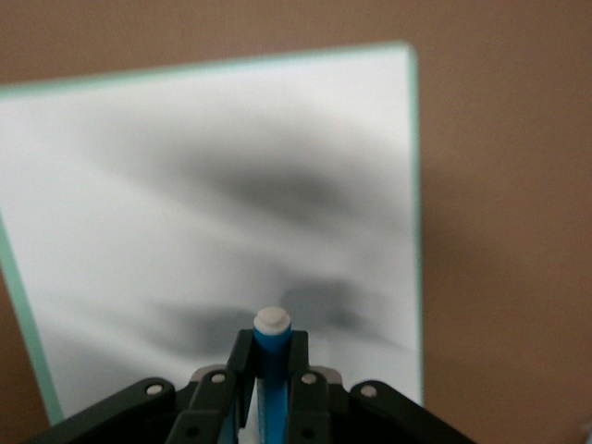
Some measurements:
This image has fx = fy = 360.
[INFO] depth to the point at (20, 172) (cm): 17.6
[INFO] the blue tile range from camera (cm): No blue tile in this image
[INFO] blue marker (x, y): (273, 351)
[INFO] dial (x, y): No dial in this image
